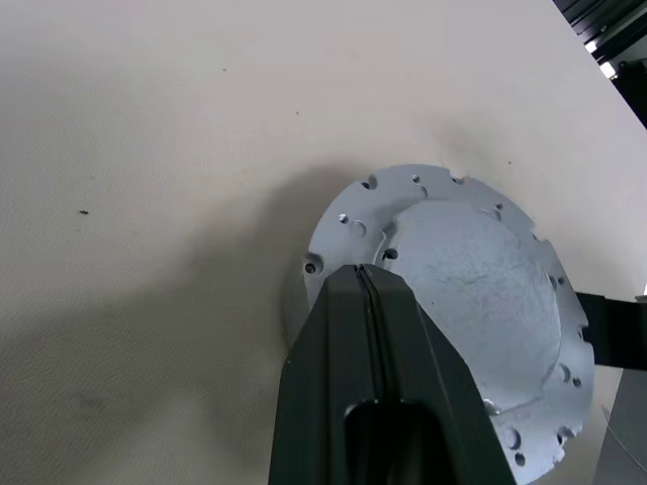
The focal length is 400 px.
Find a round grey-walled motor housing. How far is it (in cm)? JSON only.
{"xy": [490, 283], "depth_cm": 11.9}
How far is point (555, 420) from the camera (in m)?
0.11
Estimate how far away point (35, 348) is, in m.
0.09
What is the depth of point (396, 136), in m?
0.20
